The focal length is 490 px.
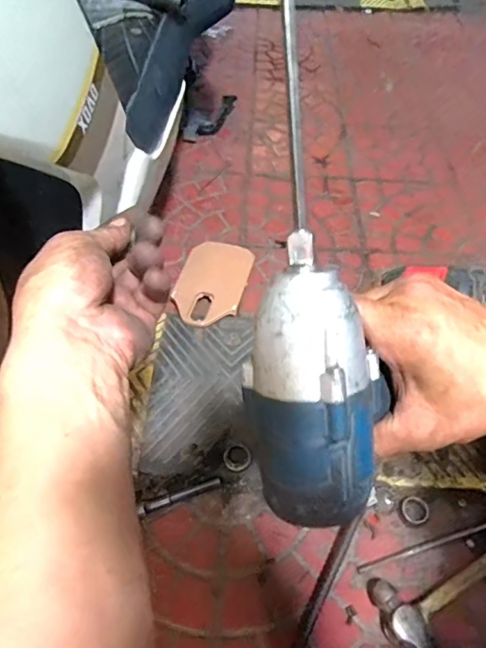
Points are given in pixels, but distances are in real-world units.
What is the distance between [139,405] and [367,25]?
168.0 cm

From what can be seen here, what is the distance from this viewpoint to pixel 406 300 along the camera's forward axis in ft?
0.897

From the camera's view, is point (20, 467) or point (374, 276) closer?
point (20, 467)

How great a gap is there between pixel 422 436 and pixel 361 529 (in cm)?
43.5

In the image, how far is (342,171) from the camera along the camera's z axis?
1175 millimetres

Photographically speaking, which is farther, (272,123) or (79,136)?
(272,123)

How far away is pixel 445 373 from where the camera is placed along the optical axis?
264 mm

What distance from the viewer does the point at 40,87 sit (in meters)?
0.385

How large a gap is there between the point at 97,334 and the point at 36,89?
0.226 meters

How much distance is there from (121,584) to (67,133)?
36.7cm

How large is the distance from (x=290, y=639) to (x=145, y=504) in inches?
9.44

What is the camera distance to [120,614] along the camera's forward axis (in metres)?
0.208

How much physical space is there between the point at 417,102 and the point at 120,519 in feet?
5.113

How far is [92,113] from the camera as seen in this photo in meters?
0.462

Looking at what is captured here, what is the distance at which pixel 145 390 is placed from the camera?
750mm

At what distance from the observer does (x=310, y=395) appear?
0.737 feet

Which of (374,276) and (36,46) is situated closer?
(36,46)

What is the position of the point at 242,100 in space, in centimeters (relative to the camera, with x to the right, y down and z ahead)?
(-0.1, -64.9, 142.7)

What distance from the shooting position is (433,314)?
26.7 centimetres

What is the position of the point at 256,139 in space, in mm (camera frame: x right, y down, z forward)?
(35, -483, 1285)

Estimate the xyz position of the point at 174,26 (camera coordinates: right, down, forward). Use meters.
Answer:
(-0.111, -0.483, 0.799)

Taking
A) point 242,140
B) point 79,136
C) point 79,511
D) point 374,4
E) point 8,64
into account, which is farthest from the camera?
point 374,4

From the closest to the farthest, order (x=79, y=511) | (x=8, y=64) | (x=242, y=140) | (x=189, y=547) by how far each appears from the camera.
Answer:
(x=79, y=511) < (x=8, y=64) < (x=189, y=547) < (x=242, y=140)
